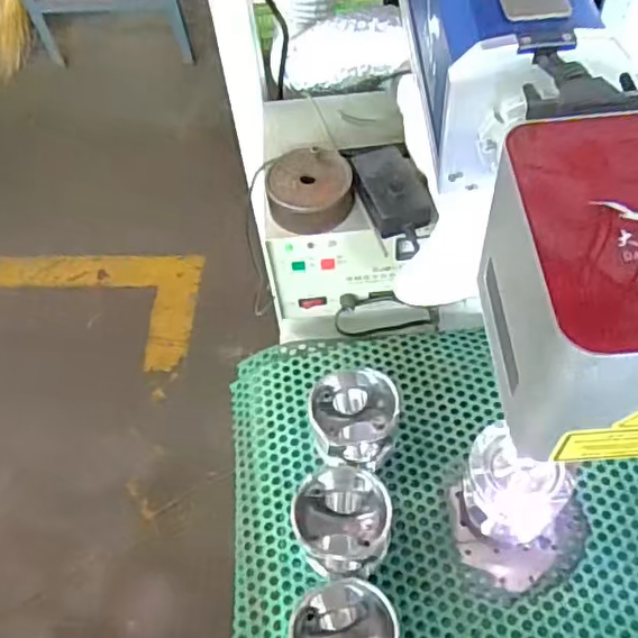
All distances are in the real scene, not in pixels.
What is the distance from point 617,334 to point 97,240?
6.772ft

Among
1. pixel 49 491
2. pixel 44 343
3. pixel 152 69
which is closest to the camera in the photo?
pixel 49 491

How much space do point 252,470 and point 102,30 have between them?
1.873 metres

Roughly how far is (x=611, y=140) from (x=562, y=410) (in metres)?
0.114

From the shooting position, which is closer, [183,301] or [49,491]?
[49,491]

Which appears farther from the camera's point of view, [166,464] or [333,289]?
[166,464]

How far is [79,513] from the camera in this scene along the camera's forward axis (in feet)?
4.511

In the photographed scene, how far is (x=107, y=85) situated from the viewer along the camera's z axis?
2.078 metres

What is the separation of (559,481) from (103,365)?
4.120 feet

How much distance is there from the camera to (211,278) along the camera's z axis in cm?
168.2

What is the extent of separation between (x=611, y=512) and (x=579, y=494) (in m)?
0.029

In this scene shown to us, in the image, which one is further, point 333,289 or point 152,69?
point 152,69

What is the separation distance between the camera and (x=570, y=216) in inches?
9.90

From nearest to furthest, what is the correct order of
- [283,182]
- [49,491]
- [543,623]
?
[543,623], [283,182], [49,491]

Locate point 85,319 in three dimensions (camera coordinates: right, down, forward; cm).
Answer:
(-56.6, 0.1, 157.2)

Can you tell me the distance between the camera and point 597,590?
0.534 meters

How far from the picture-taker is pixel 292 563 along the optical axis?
56.0 centimetres

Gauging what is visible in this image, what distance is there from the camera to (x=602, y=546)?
55.3 centimetres

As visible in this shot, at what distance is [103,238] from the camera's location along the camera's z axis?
2102 millimetres

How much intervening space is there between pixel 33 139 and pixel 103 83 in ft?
0.953

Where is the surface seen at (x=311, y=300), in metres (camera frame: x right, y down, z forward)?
(-0.008, -0.020, 0.701)

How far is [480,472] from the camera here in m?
0.508

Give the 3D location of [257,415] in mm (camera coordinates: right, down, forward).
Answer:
(-61, 95, 642)
